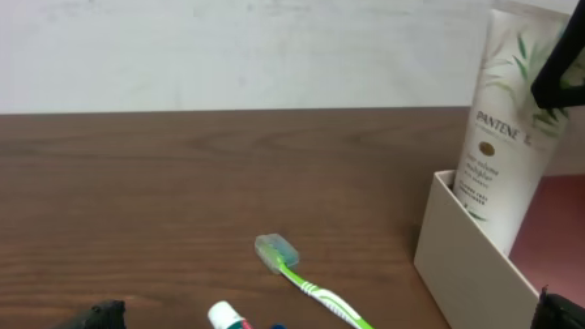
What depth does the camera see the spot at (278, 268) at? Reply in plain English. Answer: The camera is 33.8cm from the spot at (278, 268).
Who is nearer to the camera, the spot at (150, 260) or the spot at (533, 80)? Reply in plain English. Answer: The spot at (533, 80) sits closer.
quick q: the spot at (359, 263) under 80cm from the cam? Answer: Yes
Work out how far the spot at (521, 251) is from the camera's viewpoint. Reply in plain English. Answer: 36.3cm from the camera.
